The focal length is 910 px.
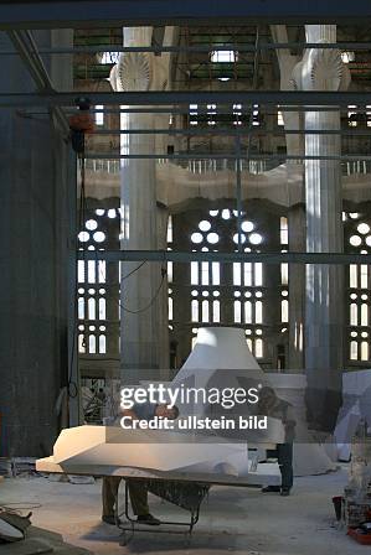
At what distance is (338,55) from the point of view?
27228 mm

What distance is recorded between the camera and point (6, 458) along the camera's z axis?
49.4 ft

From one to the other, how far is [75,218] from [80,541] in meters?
8.18

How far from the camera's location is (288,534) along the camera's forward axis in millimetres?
10249

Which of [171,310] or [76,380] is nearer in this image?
[76,380]

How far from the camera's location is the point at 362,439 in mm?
13913

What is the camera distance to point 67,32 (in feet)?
56.6

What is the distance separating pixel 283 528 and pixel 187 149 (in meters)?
31.6

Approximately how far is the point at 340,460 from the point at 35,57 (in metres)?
10.3

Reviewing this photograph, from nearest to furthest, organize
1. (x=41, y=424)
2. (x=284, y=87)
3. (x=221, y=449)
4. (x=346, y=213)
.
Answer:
(x=221, y=449)
(x=41, y=424)
(x=284, y=87)
(x=346, y=213)

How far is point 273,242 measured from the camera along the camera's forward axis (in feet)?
142

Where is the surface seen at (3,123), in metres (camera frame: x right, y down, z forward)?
(-3.15, -2.67, 15.66)

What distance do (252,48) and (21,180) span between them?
14.9 ft

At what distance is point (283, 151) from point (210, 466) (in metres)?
34.3

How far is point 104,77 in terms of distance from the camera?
144 feet

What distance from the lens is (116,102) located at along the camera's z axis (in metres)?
12.8

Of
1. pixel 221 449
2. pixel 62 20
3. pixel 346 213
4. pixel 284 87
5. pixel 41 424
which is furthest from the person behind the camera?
pixel 346 213

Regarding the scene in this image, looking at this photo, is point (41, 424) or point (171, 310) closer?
point (41, 424)

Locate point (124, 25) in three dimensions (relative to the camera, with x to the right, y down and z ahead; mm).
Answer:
(-534, -2217, 7992)

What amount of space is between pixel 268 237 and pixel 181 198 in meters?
8.52

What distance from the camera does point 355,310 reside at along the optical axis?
42.8 metres

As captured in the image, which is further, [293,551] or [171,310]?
[171,310]

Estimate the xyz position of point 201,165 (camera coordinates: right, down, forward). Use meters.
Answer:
(0.65, -4.54, 36.85)
